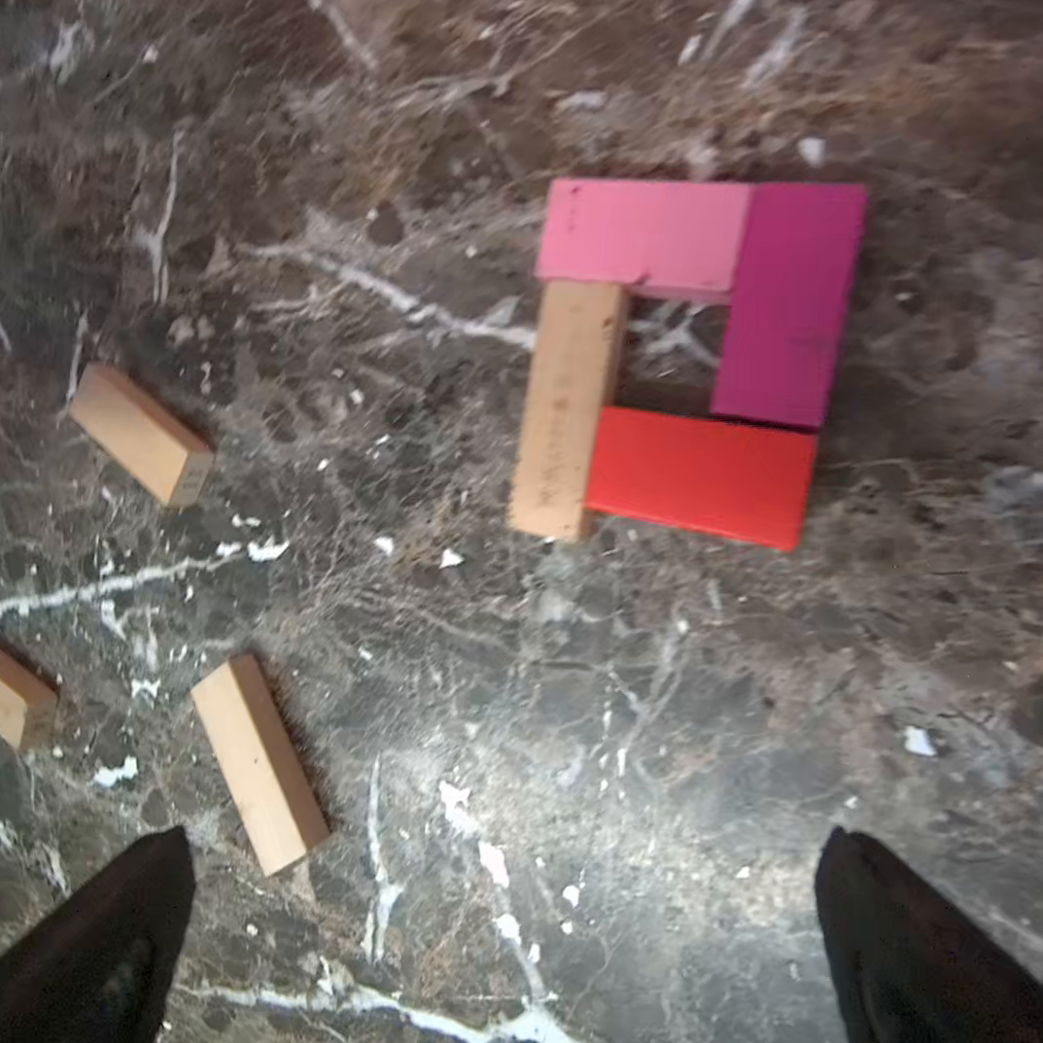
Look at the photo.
Find the depth of the magenta block at (x=794, y=274). No need to be exact. 178 mm.
Tell me how long the red block at (x=716, y=477) is, end to end. No need to be exact. 60 mm.
What depth does the camera see the red block at (x=716, y=477) at? No need to be exact. 186 mm.
